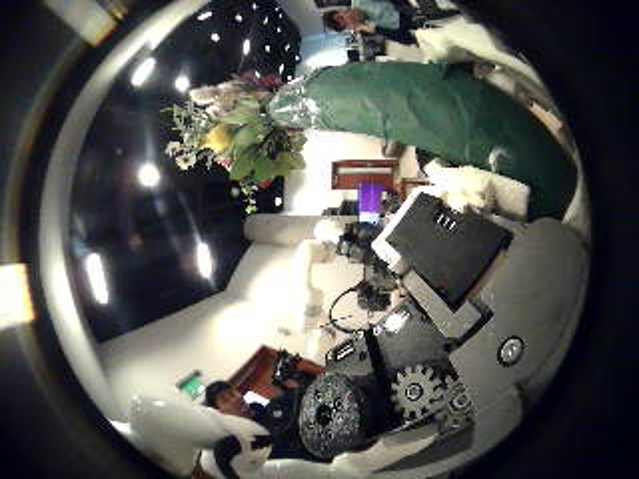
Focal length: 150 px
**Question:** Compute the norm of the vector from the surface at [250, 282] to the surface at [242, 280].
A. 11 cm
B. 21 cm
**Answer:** B. 21 cm

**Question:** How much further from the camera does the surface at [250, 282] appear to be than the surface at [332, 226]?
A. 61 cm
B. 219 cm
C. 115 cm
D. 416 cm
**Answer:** B. 219 cm

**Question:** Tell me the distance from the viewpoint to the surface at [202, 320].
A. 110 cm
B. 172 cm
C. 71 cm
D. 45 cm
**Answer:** B. 172 cm

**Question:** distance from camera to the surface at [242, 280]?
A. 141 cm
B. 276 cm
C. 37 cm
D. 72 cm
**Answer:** B. 276 cm

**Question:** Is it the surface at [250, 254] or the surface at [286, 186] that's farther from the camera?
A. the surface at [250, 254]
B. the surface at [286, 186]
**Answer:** B. the surface at [286, 186]

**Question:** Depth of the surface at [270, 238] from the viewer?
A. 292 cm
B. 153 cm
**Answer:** A. 292 cm

